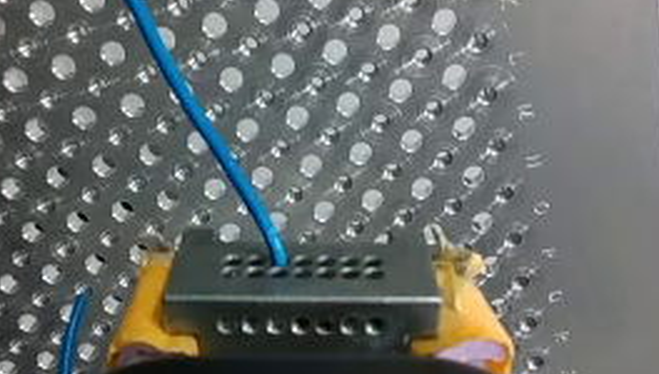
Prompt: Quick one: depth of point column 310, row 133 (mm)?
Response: 322

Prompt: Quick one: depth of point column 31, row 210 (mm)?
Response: 307

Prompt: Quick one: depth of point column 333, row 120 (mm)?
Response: 320

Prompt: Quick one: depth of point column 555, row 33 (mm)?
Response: 305

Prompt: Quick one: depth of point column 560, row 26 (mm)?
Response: 304

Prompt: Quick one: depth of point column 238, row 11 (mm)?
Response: 303

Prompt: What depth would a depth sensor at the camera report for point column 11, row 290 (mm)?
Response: 321

